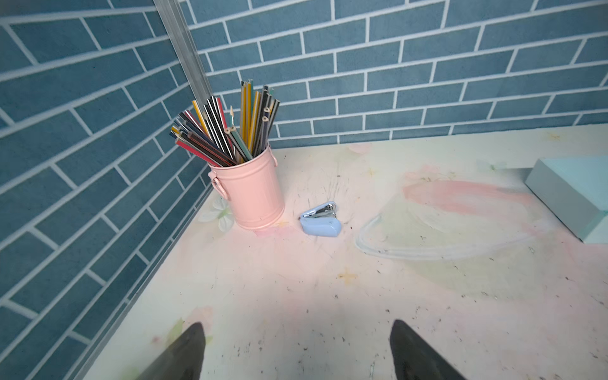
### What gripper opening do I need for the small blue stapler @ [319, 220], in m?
approximately 0.053 metres

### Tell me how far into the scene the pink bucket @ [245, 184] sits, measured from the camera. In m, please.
approximately 0.305 metres

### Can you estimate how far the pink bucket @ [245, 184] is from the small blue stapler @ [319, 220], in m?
approximately 0.118 metres

